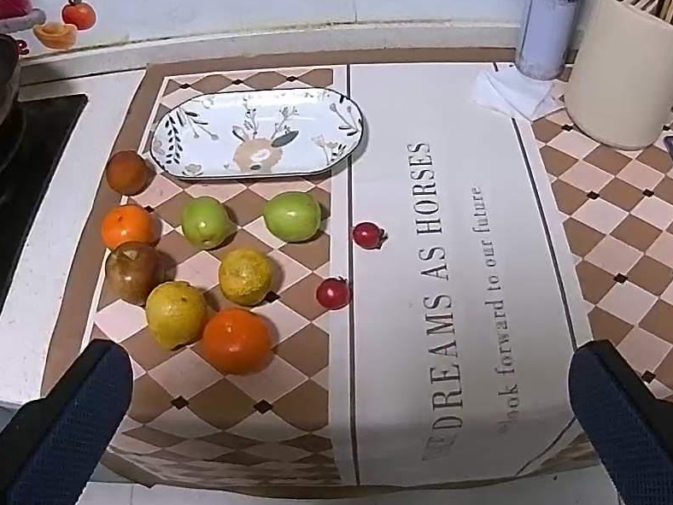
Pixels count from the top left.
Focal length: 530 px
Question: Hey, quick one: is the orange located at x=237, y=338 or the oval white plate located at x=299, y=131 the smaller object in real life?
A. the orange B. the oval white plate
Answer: A

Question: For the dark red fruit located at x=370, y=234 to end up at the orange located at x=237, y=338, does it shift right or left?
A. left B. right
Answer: A

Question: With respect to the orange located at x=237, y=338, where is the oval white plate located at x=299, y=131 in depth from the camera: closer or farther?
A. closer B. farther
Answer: B

